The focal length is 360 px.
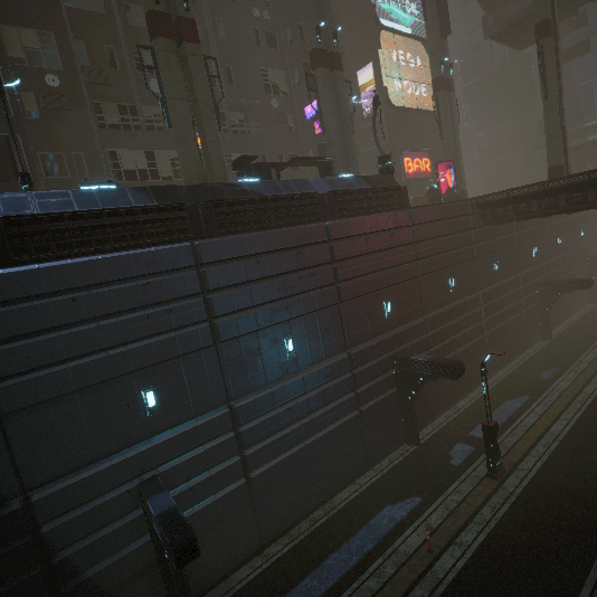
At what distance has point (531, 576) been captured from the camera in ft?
35.1

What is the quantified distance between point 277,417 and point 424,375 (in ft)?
24.2

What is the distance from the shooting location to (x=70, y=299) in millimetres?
10243

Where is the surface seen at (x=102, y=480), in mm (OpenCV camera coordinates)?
(-5711, 5304, 10701)

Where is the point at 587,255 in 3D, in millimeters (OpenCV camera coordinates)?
(28894, -4304, 34674)

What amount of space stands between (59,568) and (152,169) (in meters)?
19.8

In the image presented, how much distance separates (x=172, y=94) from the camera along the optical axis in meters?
16.1

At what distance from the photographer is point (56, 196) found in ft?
35.8

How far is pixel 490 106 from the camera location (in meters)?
52.3

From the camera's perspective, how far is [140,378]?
452 inches

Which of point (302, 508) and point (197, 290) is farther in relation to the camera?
point (302, 508)

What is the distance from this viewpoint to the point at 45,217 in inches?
408

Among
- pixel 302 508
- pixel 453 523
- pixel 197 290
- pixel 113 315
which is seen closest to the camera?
pixel 113 315

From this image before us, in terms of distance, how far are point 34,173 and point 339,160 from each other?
16498 millimetres

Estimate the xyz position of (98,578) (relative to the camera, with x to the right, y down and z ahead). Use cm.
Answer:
(-578, 814, 1067)

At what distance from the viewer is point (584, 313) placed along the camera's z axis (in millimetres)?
32871

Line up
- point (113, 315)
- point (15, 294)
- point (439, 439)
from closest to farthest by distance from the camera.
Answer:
point (15, 294), point (113, 315), point (439, 439)

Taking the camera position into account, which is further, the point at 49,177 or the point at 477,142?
the point at 477,142

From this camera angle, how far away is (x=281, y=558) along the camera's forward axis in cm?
1334

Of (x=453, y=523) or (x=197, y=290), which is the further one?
(x=453, y=523)

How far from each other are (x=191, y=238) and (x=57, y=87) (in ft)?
47.8

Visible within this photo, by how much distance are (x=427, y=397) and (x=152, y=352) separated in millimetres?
15252

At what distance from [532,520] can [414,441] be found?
6296 mm
